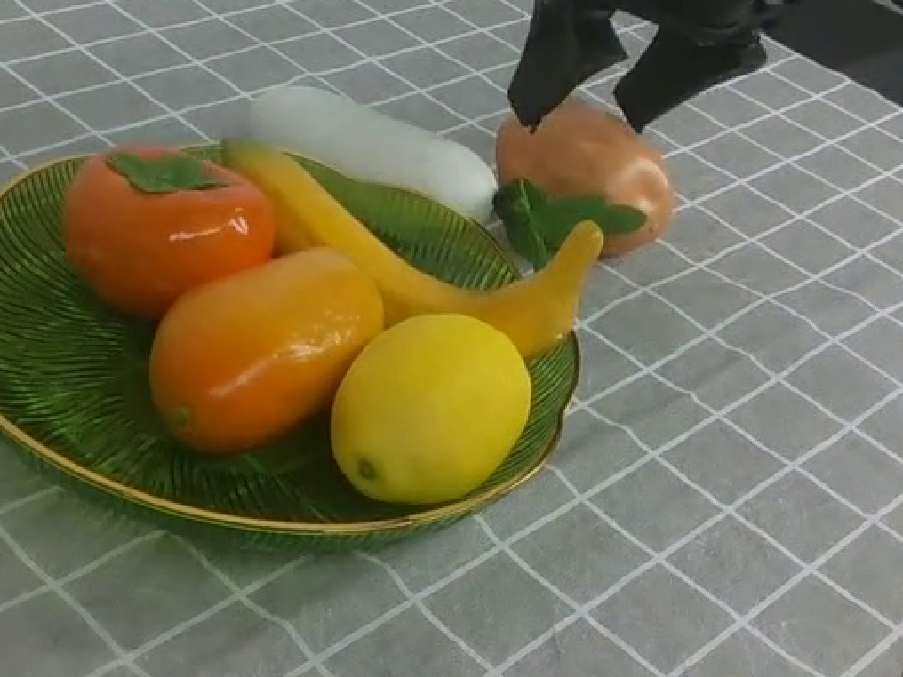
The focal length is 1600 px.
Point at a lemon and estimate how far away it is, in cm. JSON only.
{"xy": [429, 409], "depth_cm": 57.9}
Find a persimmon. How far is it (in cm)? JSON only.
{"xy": [169, 223], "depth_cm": 64.6}
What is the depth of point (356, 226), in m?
0.684
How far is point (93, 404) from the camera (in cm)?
65.3
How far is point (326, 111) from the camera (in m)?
0.792
